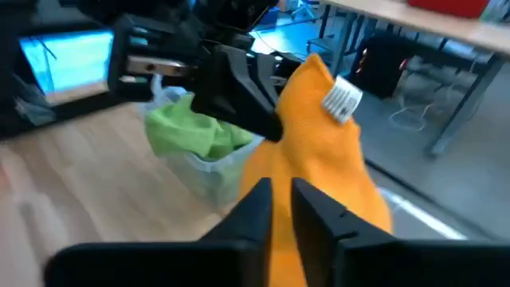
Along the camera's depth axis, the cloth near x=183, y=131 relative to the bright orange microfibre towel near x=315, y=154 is farther.
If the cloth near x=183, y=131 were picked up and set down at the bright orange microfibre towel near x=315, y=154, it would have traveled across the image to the right.
